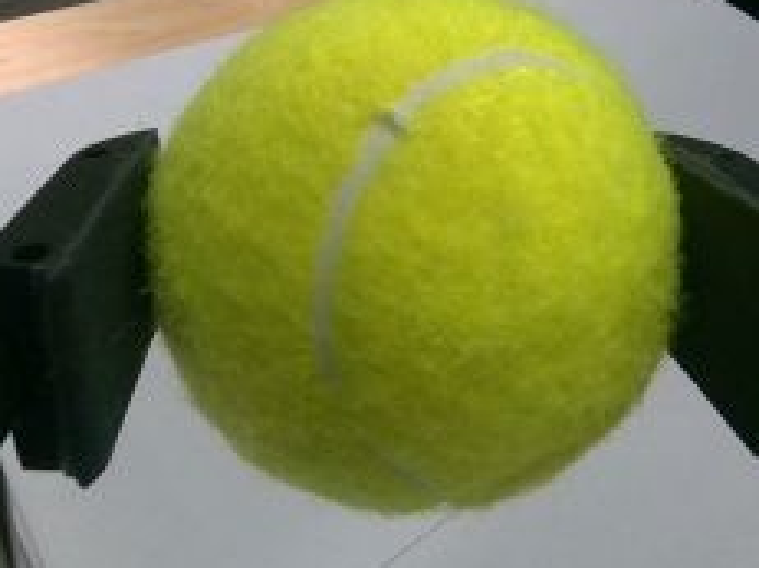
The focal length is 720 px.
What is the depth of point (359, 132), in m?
0.08
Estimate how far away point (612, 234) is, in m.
0.08
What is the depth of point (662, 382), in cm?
31.0
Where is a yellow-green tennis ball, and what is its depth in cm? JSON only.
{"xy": [415, 211], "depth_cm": 7.6}
